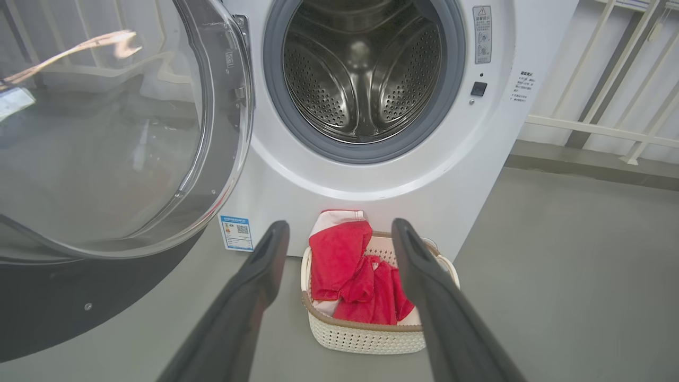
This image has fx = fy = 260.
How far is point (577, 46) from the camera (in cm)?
112.4
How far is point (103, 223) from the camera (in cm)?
24.9
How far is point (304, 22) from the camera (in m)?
0.426
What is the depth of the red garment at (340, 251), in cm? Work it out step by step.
Actual span ≈ 12.8 cm
Edges: (340, 224), (342, 286)
Span in the image = √((342 - 340)² + (286 - 224)²) = 62 px
Distance from the camera = focal length · actual span / span in the image = 260 · 12.8 / 62 = 53.7 cm
